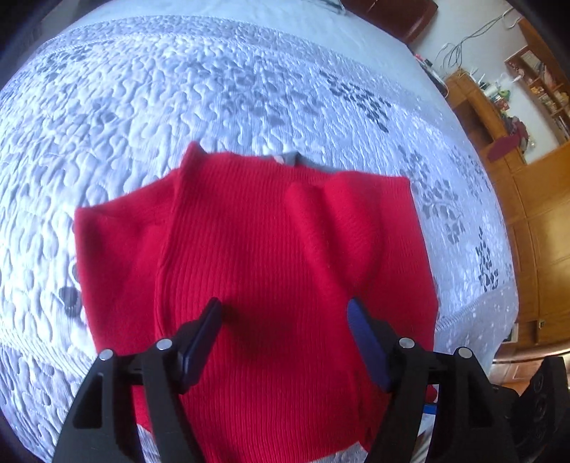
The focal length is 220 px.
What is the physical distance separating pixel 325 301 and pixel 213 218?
0.327 ft

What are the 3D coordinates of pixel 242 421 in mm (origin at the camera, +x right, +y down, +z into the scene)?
(-28, 117, 105)

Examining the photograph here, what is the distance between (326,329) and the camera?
0.148m

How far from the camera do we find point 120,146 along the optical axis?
151 millimetres

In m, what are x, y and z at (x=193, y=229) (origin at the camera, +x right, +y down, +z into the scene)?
(-0.060, -0.009, 0.136)

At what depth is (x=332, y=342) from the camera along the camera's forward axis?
14.5cm

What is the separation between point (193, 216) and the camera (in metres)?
0.139

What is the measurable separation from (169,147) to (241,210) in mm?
102

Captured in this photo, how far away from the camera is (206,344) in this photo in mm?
87

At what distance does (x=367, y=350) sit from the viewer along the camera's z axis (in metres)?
0.085

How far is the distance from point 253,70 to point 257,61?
0.040 m

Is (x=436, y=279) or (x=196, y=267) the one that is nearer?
(x=196, y=267)

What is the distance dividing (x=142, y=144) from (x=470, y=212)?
2.010 feet

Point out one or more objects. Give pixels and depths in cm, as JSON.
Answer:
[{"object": "red ribbed knit garment", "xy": [270, 256], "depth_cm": 15.5}, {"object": "white quilted bedspread", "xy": [177, 89], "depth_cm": 19.5}]

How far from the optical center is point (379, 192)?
21.4 cm

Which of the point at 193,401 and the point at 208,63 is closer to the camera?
the point at 193,401

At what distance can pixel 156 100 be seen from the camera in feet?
0.588
